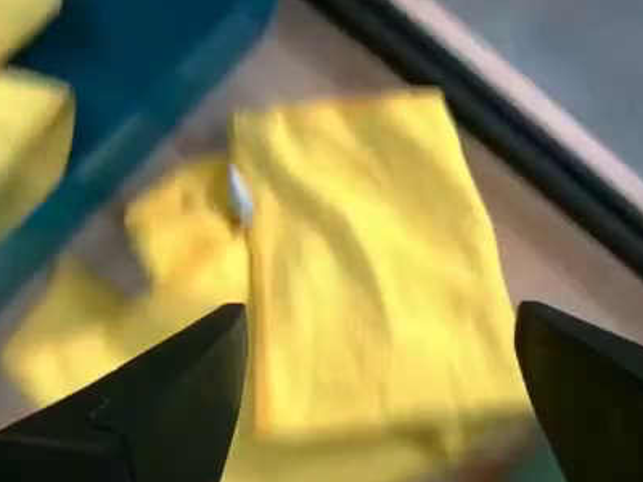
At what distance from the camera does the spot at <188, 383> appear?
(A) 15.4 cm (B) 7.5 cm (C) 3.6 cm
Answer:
B
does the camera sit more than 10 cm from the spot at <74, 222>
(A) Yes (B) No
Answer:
A
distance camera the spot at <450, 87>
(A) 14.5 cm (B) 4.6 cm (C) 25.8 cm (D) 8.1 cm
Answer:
C
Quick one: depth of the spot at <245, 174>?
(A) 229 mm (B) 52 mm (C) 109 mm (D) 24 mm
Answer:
A
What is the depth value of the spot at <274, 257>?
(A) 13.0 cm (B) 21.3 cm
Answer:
B
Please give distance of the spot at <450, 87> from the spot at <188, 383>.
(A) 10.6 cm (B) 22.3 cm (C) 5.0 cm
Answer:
B
